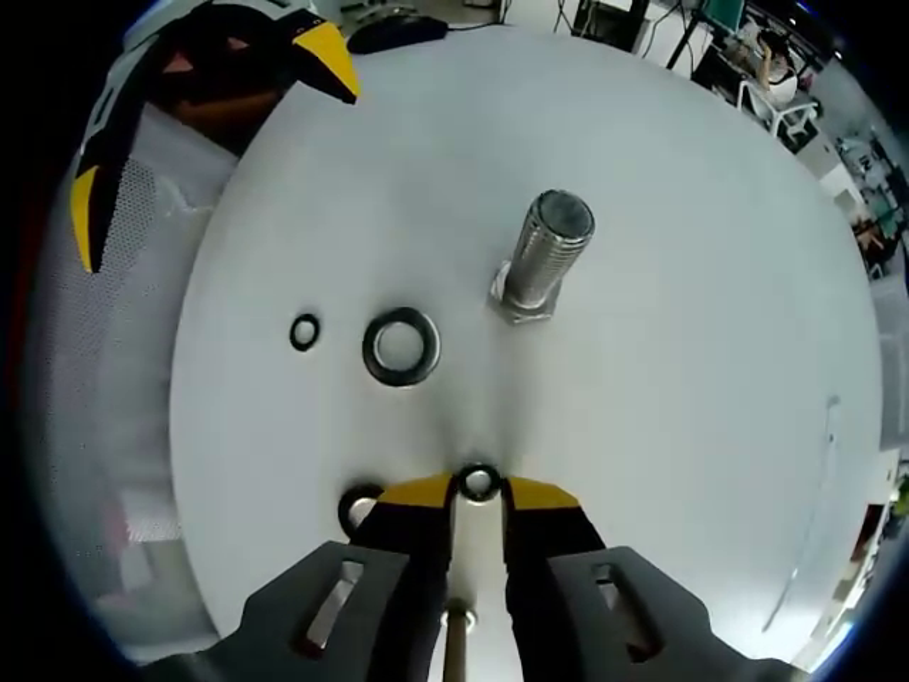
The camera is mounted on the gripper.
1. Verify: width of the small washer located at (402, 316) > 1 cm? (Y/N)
Y
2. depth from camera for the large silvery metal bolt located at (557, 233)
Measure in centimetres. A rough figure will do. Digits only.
7
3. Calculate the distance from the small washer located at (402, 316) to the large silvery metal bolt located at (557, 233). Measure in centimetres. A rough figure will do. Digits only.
8
